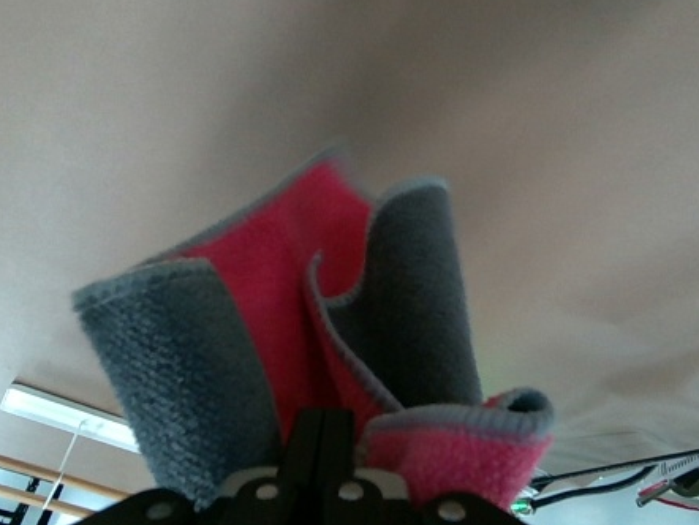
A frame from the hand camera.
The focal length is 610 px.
Query: Checking: how far is the point at x=19, y=120 from my camera right now? Answer in metres.
Result: Approx. 0.482 meters
Query: Give a pixel on the cloth, and its distance along the optical axis in metres. It may not be in the frame, in which case answer can't see it.
Result: x=283, y=301, 0.193 meters
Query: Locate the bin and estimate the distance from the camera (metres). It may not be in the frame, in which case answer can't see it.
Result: can't see it
Query: Checking: how far is the point at x=92, y=56 from my camera right now? Answer in metres.
Result: Approx. 0.421 meters
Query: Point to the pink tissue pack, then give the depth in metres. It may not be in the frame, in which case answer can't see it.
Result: can't see it
